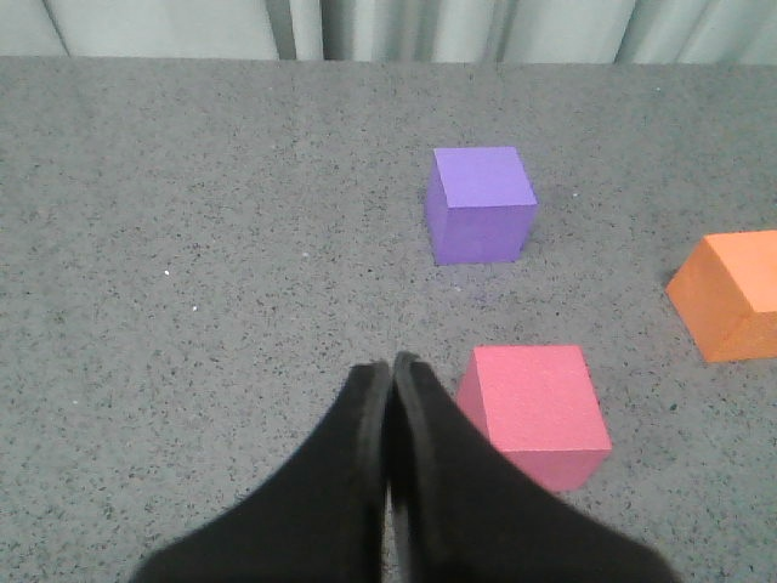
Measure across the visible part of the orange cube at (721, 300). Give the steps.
Physical size ≈ 8.2 cm
Edge pixels: (721, 233), (721, 360)
Size in pixels = 360 − 233 = 127 px
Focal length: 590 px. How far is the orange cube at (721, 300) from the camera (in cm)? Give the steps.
Depth = focal length × physical size ÷ size in pixels = 590 × 8.2 ÷ 127 = 38.1 cm
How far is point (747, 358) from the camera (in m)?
0.40
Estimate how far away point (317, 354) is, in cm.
37.9
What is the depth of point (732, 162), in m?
0.54
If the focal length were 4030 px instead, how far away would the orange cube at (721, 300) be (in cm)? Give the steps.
Depth = focal length × physical size ÷ size in pixels = 4030 × 8.2 ÷ 127 = 260.2 cm
